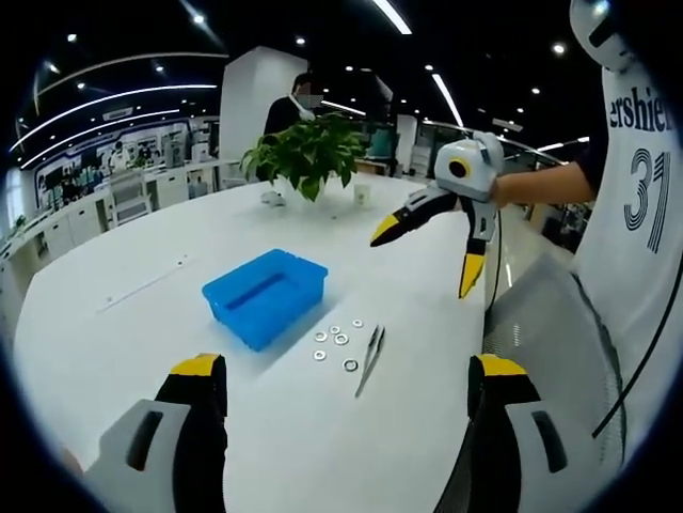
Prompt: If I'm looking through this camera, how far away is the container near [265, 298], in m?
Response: 0.35 meters

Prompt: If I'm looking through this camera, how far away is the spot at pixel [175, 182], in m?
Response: 1.91 meters

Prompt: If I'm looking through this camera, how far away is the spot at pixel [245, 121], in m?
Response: 2.69 meters

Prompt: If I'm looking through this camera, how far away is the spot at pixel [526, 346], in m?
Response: 0.22 meters

